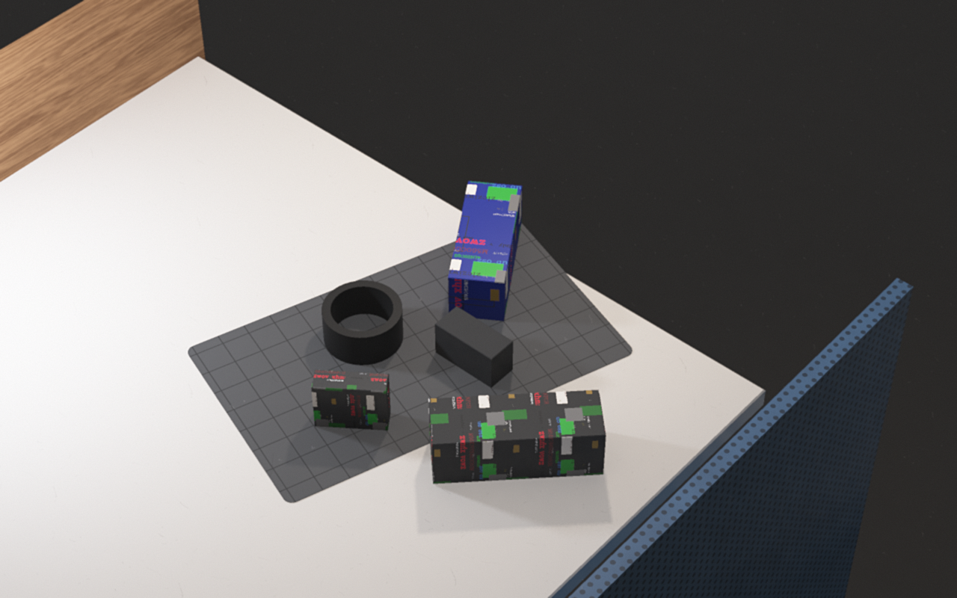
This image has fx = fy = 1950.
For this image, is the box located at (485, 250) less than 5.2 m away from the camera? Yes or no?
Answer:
Yes.
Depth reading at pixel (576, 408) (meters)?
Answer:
About 2.20 m.
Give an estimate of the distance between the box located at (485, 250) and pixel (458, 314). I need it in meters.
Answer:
About 0.10 m.
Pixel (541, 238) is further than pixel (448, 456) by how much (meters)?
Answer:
About 1.39 m.
